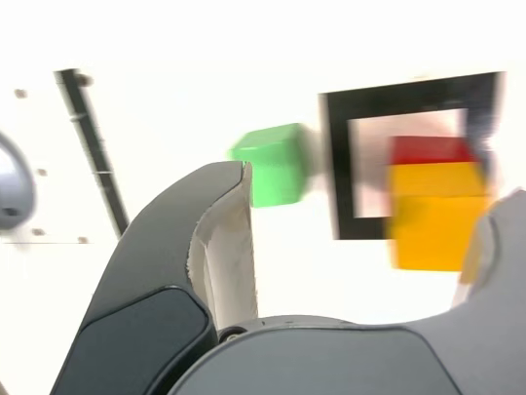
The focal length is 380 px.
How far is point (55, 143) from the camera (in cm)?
31.1
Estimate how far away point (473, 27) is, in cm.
20.1
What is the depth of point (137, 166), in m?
0.30
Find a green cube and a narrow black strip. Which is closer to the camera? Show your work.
Green cube: pixel (275, 149), depth ~ 21.9 cm
Narrow black strip: pixel (69, 86), depth ~ 28.4 cm
Depths: 21.9 < 28.4
Answer: green cube
